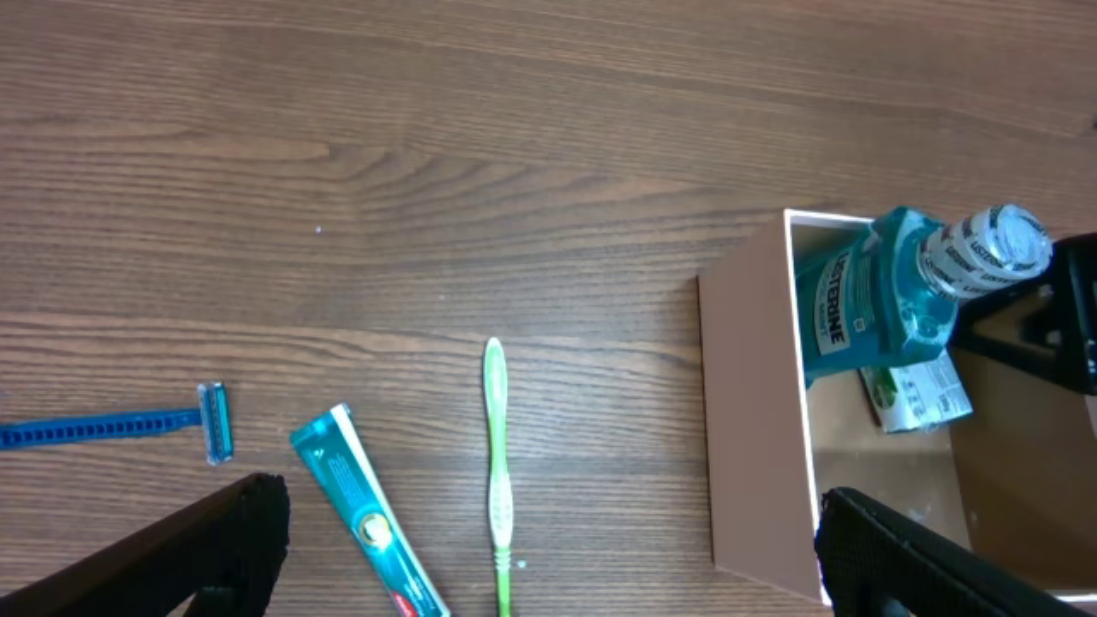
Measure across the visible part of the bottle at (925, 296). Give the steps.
Real size ≈ 7.0 cm
Edge pixels: (908, 208), (937, 356)
Apparent size = √((937 - 908)² + (356 - 208)²) = 151 px
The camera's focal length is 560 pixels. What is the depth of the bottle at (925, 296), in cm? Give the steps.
Depth = focal length · real size / apparent size = 560 · 7.0 / 151 = 26.0 cm
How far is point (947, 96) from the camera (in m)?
0.477
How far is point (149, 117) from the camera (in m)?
0.342
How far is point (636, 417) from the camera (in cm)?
34.6
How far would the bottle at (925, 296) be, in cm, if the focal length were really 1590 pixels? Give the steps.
Depth = focal length · real size / apparent size = 1590 · 7.0 / 151 = 73.7 cm
